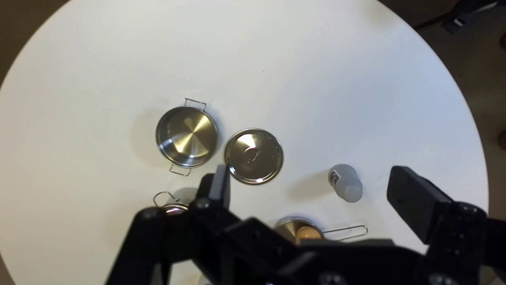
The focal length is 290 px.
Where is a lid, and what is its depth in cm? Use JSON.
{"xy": [253, 151], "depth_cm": 48.4}
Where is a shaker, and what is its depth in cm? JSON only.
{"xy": [345, 182], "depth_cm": 42.2}
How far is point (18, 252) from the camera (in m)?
0.586
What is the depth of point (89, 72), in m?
0.482
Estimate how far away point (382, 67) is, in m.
0.433
